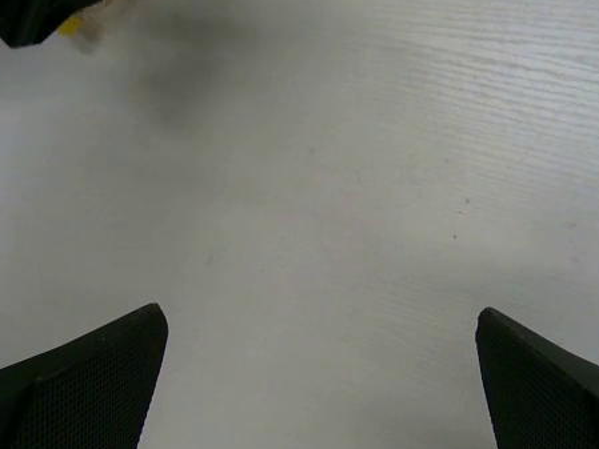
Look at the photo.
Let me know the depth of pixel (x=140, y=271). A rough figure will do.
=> 453 mm
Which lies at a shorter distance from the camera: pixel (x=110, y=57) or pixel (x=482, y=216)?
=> Pixel (x=482, y=216)
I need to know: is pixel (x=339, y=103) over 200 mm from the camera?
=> Yes
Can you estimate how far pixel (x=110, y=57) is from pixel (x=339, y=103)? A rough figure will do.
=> 218 mm
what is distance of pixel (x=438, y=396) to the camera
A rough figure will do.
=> 339 mm
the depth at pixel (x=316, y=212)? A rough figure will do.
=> 379 mm
